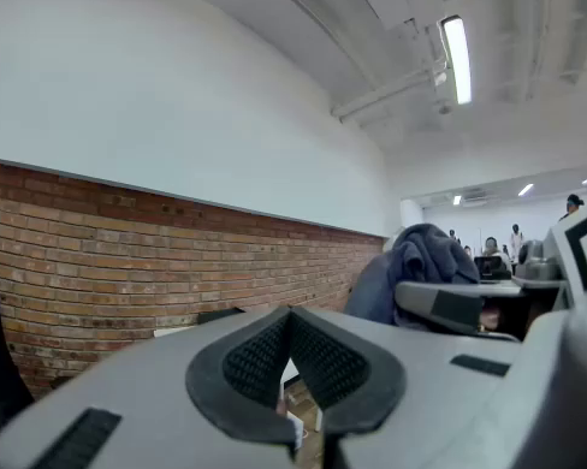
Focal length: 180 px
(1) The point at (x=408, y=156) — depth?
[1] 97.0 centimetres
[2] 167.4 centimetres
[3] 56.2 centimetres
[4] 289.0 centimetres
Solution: [4]
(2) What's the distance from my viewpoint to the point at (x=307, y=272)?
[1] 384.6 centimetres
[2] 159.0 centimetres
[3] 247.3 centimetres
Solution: [2]
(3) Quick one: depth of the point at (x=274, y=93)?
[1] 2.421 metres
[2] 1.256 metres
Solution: [2]
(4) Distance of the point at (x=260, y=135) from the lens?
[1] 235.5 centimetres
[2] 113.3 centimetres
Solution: [2]
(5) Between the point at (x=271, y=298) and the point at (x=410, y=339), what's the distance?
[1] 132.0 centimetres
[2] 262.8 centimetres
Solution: [1]
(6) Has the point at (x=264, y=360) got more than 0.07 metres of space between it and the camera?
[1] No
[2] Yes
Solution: [2]
